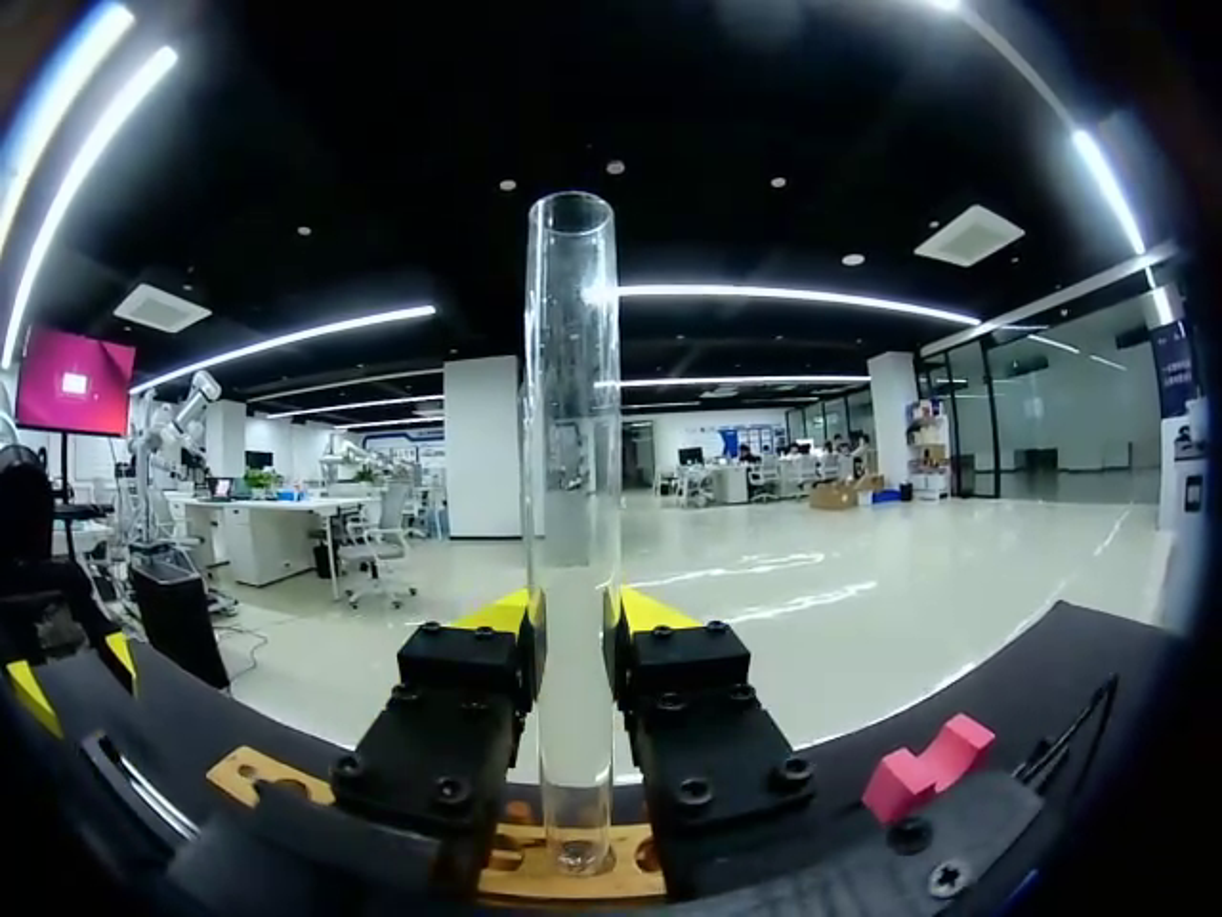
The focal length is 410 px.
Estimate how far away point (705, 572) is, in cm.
308.5
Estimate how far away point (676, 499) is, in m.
5.650
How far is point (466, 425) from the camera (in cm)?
493.0
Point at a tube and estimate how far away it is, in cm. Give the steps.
Position in the image: (569, 405)
Edge pixels: (524, 533), (619, 533)
Span in pixels = 619 - 524 = 95 px
Physical span ≈ 2.4 cm
Distance = focal length * physical span / span in pixels = 410 * 2.4 / 95 = 10.4 cm
